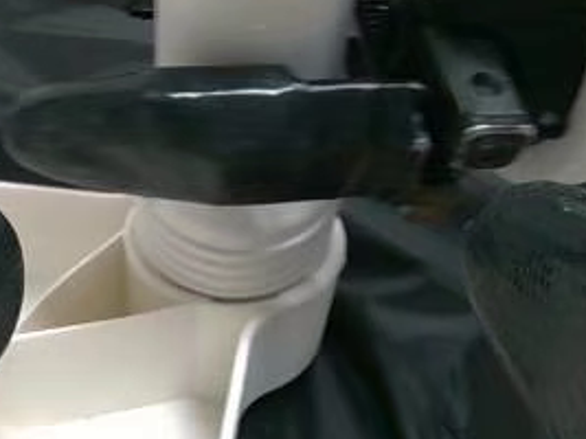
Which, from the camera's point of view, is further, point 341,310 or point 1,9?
point 1,9

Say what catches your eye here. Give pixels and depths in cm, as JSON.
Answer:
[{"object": "round corner socket", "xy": [227, 290], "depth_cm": 20.4}]

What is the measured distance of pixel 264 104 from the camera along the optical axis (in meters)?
0.146

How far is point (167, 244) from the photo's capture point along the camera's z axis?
0.200 meters

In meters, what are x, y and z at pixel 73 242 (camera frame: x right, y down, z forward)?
(-0.060, 0.006, 0.240)

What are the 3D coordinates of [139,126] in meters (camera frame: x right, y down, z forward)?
(-0.025, -0.015, 0.145)

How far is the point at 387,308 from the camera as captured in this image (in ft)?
0.836

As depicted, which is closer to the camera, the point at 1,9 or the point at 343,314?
the point at 343,314

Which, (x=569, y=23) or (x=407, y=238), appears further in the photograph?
(x=407, y=238)

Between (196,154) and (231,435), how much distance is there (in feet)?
0.246

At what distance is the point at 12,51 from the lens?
35.1cm

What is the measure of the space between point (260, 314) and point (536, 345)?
4.75 inches

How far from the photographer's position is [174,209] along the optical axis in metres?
0.194

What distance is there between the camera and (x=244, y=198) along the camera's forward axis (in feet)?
0.511

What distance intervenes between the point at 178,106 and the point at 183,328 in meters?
0.076

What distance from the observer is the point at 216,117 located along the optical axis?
144 mm

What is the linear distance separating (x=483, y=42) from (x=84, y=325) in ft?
0.350

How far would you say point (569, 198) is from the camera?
0.304 ft
